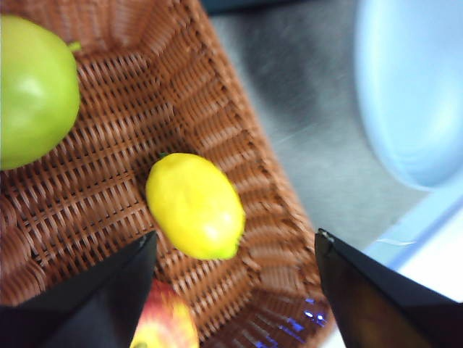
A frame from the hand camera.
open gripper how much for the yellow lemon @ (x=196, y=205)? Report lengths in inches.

Approximately 2.2 inches

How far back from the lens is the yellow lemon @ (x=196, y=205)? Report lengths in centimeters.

Approximately 20.3 centimeters

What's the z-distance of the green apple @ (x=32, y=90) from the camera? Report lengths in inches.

Approximately 6.5 inches

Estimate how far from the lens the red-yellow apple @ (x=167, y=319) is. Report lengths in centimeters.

Approximately 17.5 centimeters

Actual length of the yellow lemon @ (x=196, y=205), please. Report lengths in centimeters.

Approximately 8.0 centimeters

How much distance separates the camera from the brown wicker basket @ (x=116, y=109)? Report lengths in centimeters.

Approximately 24.4 centimeters

